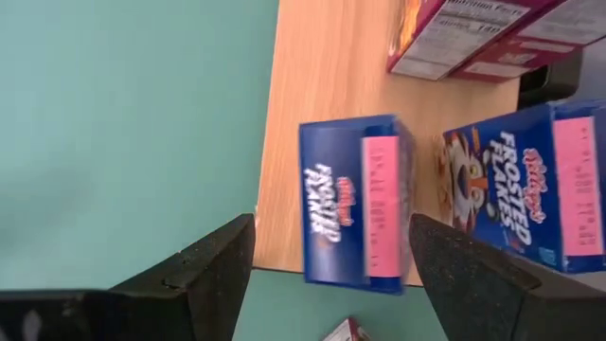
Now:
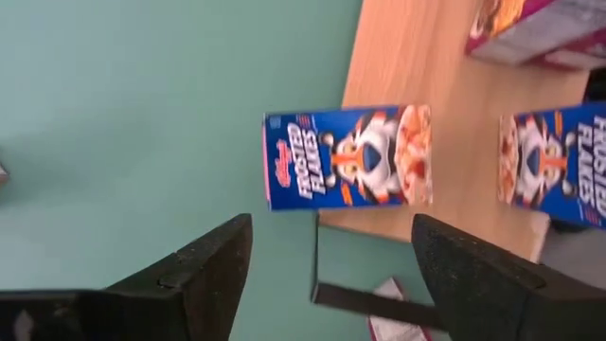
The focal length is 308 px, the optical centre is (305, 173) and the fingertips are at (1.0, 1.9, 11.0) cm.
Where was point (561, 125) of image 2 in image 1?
[478, 142]
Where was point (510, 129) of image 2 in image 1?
[442, 148]
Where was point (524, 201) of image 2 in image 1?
[461, 225]
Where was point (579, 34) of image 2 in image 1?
[480, 45]
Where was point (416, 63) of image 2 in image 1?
[337, 87]
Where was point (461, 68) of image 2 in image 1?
[385, 88]
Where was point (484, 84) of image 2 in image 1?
[412, 103]
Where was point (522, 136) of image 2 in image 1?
[451, 156]
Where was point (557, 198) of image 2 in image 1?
[484, 222]
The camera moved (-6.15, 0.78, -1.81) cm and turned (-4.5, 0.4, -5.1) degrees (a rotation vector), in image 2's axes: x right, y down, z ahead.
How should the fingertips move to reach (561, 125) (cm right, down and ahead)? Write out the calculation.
Match in image 1: (478, 142)
Lens distortion: small
Without the rotation = (478, 142) rotated by (4.5, -0.4, 5.1) degrees = (480, 133)
Parallax in x = 480 - 561 = -81 px
Pixels from centre = 480 - 305 = 175 px
Depth = (focal length * move right - pixels from centre * move ahead) / parallax = (308 * (-6.15) - 175 * (-1.81)) / (-81) = (-1894.2 - (-316.75)) / (-81) = -1577.45 / (-81) = 19.5 cm
Right of the camera ~ 16.5 cm
Down from the camera ~ -3.1 cm
From the fingertips = (right, down, depth) - fingertips = (16.5, -3.1, 19.5) - (1.0, 1.9, 11.0) = (15.5, -5.0, 8.5) cm
Between the fingers? no
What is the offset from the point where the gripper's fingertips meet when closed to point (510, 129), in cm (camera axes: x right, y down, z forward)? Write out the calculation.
Match in image 1: (442, 148)
Lens distortion: small
Without the rotation = (442, 148) rotated by (4.5, -0.4, 5.1) degrees = (443, 136)
Parallax in x = 443 - 510 = -67 px
Pixels from centre = 443 - 305 = 138 px
Depth = (focal length * move right - pixels from centre * move ahead) / parallax = (308 * (-6.15) - 138 * (-1.81)) / (-67) = (-1894.2 - (-249.78)) / (-67) = -1644.42 / (-67) = 24.5 cm
Right of the camera ~ 16.5 cm
Down from the camera ~ -3.6 cm
From the fingertips = (right, down, depth) - fingertips = (16.5, -3.6, 24.5) - (1.0, 1.9, 11.0) = (15.5, -5.5, 13.5) cm
Between the fingers? no
